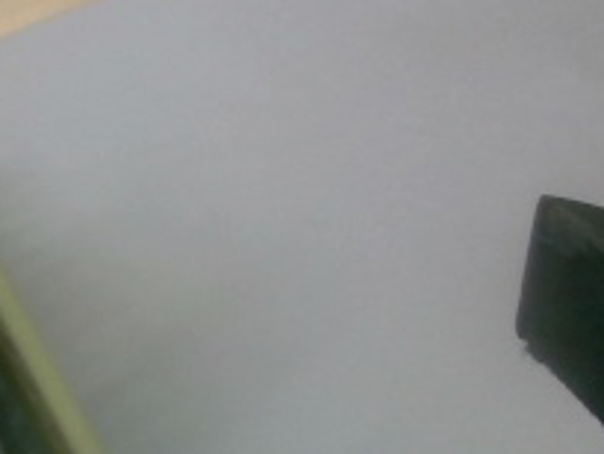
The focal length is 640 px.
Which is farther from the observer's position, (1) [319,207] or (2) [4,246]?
(1) [319,207]

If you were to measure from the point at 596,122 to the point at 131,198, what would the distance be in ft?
0.820

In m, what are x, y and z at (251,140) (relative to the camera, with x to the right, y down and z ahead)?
(-0.027, -0.046, 0.334)

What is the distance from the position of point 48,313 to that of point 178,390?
65mm

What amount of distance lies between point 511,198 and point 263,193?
11.7 centimetres

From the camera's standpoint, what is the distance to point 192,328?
0.261 m

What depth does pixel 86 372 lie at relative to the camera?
24.3 centimetres

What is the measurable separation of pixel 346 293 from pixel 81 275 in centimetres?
11.5

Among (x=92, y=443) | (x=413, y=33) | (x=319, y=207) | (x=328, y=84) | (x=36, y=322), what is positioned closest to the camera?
(x=92, y=443)

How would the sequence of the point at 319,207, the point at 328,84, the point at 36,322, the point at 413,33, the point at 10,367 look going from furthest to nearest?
the point at 413,33 > the point at 328,84 > the point at 319,207 > the point at 36,322 > the point at 10,367

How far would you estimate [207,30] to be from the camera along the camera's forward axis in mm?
392

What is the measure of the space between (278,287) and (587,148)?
0.185 metres

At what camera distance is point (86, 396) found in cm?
23.7

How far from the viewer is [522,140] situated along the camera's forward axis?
35.6 cm

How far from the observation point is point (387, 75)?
0.379 metres

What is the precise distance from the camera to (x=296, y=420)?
0.796 ft

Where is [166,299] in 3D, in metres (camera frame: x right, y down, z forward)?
(-0.058, 0.031, 0.269)

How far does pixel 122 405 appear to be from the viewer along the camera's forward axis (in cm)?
23.7

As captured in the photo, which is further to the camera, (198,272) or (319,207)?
(319,207)

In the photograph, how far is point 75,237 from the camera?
0.283 m

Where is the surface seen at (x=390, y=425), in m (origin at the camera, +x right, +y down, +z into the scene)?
(0.030, 0.072, 0.246)

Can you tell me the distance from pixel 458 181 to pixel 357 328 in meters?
0.102

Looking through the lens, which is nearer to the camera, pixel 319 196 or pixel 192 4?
pixel 319 196
